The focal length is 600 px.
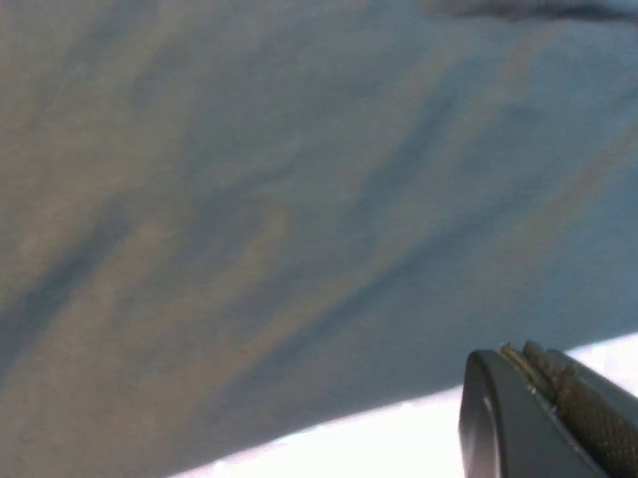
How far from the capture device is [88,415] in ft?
0.713

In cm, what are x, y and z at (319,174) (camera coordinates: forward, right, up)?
(27.5, 0.0, 2.9)

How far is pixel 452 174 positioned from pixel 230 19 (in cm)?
13.3

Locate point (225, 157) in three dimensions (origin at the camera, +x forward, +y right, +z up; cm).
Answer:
(25.3, -4.0, 3.5)

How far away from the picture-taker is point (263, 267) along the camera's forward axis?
10.02 inches

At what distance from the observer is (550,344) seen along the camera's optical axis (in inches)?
12.77

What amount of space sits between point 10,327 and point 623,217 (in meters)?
0.323

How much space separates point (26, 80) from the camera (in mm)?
220

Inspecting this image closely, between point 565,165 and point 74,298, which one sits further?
point 565,165

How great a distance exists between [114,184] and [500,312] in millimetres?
196

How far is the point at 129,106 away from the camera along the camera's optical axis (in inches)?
9.33

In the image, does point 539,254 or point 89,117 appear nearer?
point 89,117

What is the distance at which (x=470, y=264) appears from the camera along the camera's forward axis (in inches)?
12.03

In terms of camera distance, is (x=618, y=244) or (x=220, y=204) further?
(x=618, y=244)

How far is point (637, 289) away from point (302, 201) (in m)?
0.211

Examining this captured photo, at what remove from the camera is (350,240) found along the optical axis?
0.276 meters

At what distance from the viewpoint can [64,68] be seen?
22.7 centimetres

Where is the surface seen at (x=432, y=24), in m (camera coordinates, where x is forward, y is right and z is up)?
(0.320, 0.059, 0.113)

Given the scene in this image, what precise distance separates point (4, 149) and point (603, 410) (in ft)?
0.674

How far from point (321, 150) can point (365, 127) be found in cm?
2.9

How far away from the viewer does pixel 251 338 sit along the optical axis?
9.77 inches
